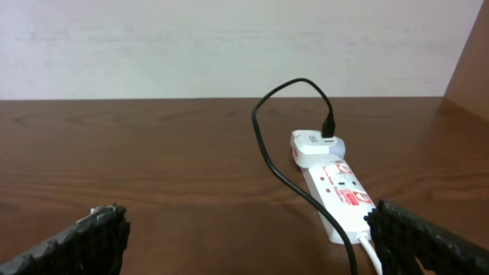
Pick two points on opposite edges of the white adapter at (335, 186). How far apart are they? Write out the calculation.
Actual size ≈ 15.4 cm
Opposite edges: (309, 130), (360, 236)
Apparent size = √((360 − 309)² + (236 − 130)²) = 118 px
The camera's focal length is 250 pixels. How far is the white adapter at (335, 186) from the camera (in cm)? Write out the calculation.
Distance = focal length × actual size ÷ apparent size = 250 × 15.4 ÷ 118 = 32.6 cm
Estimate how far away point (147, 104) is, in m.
0.590
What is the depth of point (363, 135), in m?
0.466
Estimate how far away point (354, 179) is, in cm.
31.8
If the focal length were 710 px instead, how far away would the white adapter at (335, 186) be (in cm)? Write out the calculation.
Distance = focal length × actual size ÷ apparent size = 710 × 15.4 ÷ 118 = 92.7 cm
